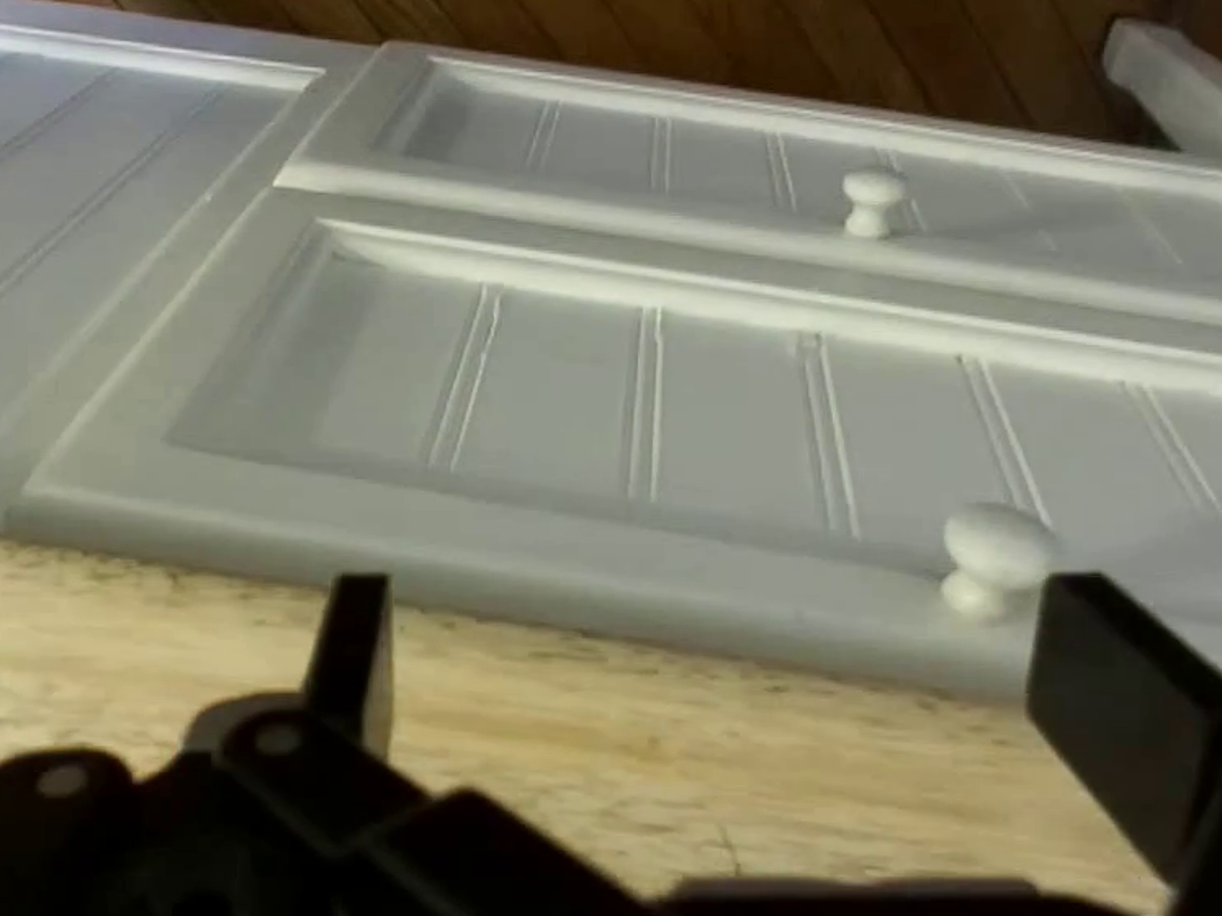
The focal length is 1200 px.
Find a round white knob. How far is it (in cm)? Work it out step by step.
Pixel: (998, 538)
Opposite edges: (997, 618), (1004, 505)
Size in the image = √((1004 - 997)² + (618 - 505)²) = 113 px
Actual size ≈ 2.6 cm
Depth = focal length × actual size / size in the image = 1200 × 2.6 / 113 = 27.6 cm
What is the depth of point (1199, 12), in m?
0.90
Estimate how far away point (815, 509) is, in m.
0.33
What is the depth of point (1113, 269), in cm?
46.8
